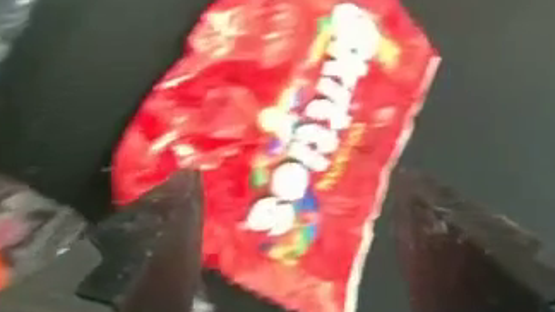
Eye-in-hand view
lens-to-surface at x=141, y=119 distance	113 mm
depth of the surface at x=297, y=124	121 mm
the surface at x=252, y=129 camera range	119 mm
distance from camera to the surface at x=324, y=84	122 mm
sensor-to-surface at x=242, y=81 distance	118 mm
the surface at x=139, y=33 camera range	114 mm
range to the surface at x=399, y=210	101 mm
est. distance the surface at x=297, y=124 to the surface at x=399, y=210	32 mm
